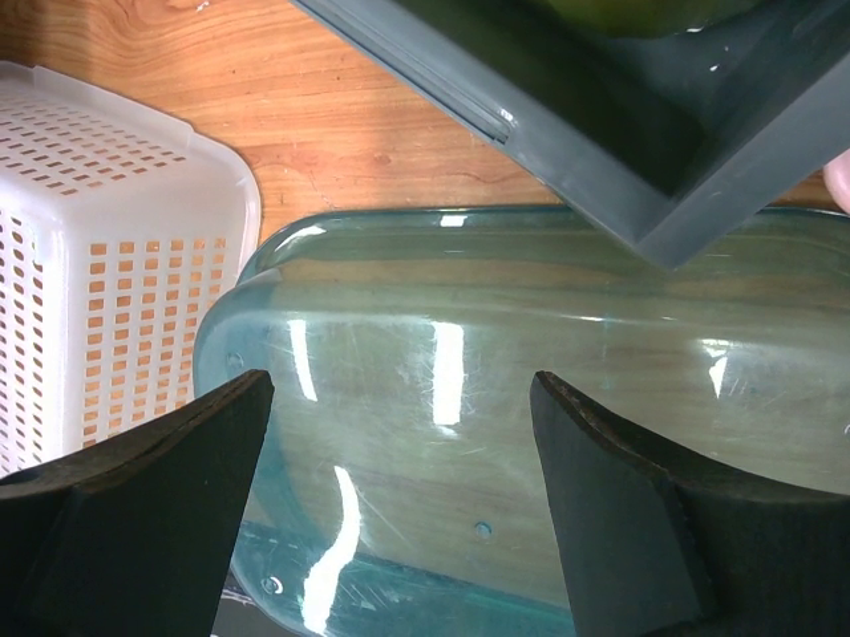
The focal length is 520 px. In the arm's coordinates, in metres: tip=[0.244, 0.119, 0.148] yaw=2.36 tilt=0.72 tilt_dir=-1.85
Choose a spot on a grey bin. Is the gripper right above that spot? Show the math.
Grey bin: pixel (674, 136)
Spot straight below the gripper: (458, 334)
Error right in the image ≈ 0.069 m
Error up in the image ≈ 0.074 m
Image right, in the arm's axes = (cos(yaw), sin(yaw)) = (cos(2.36), sin(2.36)) = (-0.710, 0.704)
Image up, in the arm's axes = (-sin(yaw), cos(yaw)) = (-0.704, -0.710)
Move = error right × image right + error up × image up = 0.069 × (-0.710, 0.704) + 0.074 × (-0.704, -0.710) = (-0.101, -0.004) m
Goal = tip + move = (0.244, 0.119) + (-0.101, -0.004) = (0.143, 0.115) m
Length of the move = √((-0.101)² + (-0.004)²) = 0.101 m
Lined up (within 0.02 m)? 0.101 ≥ 0.02, so no
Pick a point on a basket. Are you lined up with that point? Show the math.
Basket: pixel (130, 212)
Spot straight below the gripper: (458, 334)
Error right in the image ≈ -0.195 m
Error up in the image ≈ 0.040 m
Image right, in the arm's axes = (cos(yaw), sin(yaw)) = (cos(2.36), sin(2.36)) = (-0.710, 0.704)
Image up, in the arm's axes = (-sin(yaw), cos(yaw)) = (-0.704, -0.710)
Move = error right × image right + error up × image up = -0.195 × (-0.710, 0.704) + 0.040 × (-0.704, -0.710) = (0.110, -0.166) m
Goal = tip + move = (0.244, 0.119) + (0.110, -0.166) = (0.354, -0.047) m
Length of the move = √(0.110² + (-0.166)²) = 0.199 m
Lined up (within 0.02 m)? 0.199 ≥ 0.02, so no
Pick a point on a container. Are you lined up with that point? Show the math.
Container: pixel (403, 328)
Spot straight below the gripper: (458, 334)
Error right in the image ≈ -0.023 m
Error up in the image ≈ 0.000 m
Image right, in the arm's axes = (cos(yaw), sin(yaw)) = (cos(2.36), sin(2.36)) = (-0.710, 0.704)
Image up, in the arm's axes = (-sin(yaw), cos(yaw)) = (-0.704, -0.710)
Move = error right × image right + error up × image up = -0.023 × (-0.710, 0.704) + 0.000 × (-0.704, -0.710) = (0.016, -0.016) m
Goal = tip + move = (0.244, 0.119) + (0.016, -0.016) = (0.260, 0.103) m
Length of the move = √(0.016² + (-0.016)²) = 0.023 m
Lined up (within 0.02 m)? 0.023 ≥ 0.02, so no
